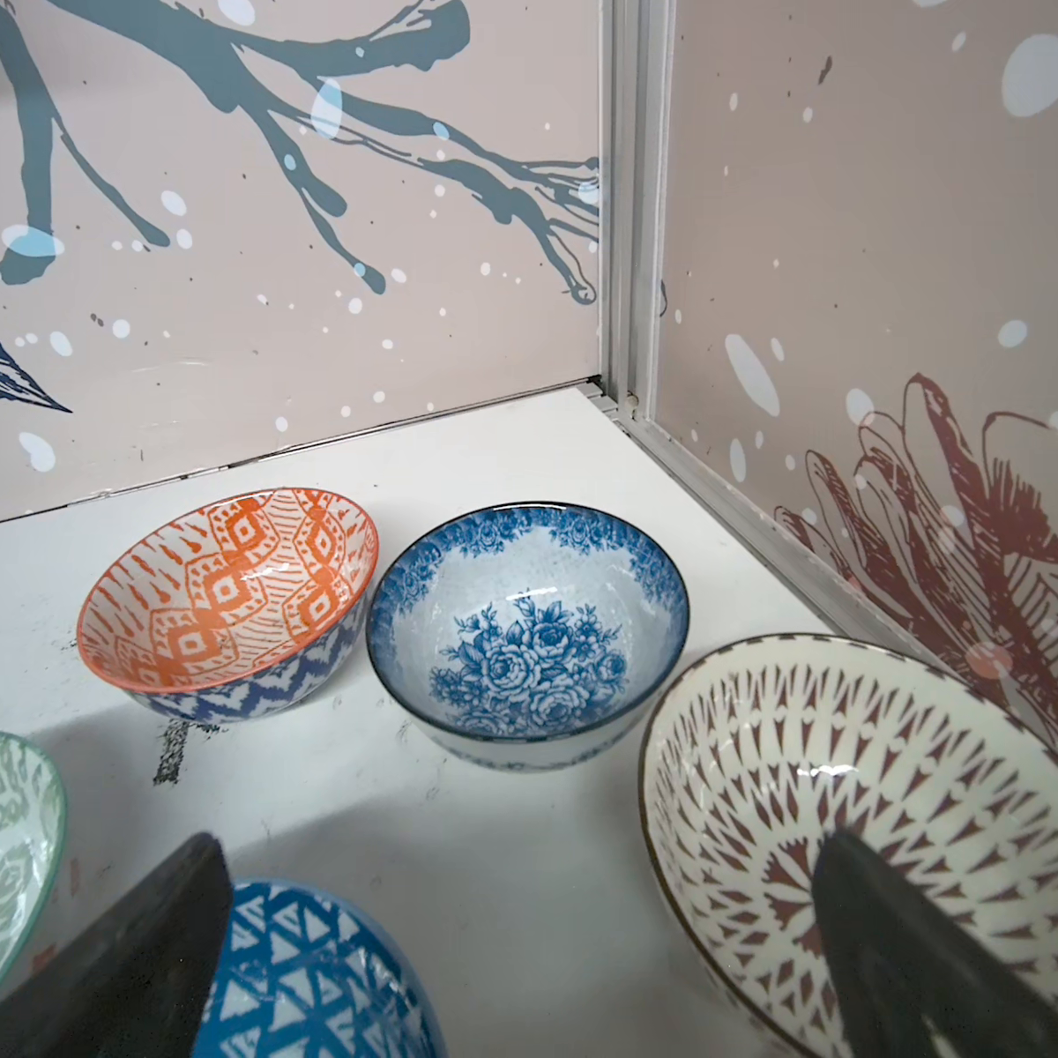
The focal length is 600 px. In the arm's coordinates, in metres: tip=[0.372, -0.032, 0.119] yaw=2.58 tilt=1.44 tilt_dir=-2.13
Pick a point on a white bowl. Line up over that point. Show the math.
White bowl: pixel (870, 779)
Spot straight below the gripper: below the image
Offset right in the image ≈ 0.112 m
Offset up in the image ≈ 0.063 m
Image right, in the arm's axes = (cos(yaw), sin(yaw)) = (cos(2.58), sin(2.58)) = (-0.846, 0.533)
Image up, in the arm's axes = (-sin(yaw), cos(yaw)) = (-0.533, -0.846)
Move = offset right × image right + offset up × image up = 0.112 × (-0.846, 0.533) + 0.063 × (-0.533, -0.846) = (-0.128, 0.006) m
New position = tip + move = (0.372, -0.032) + (-0.128, 0.006) = (0.244, -0.026) m
Distance to move = √((-0.128)² + 0.006²) = 0.128 m
Lined up to begin with (within 0.02 m)? 0.128 ≥ 0.02, so no
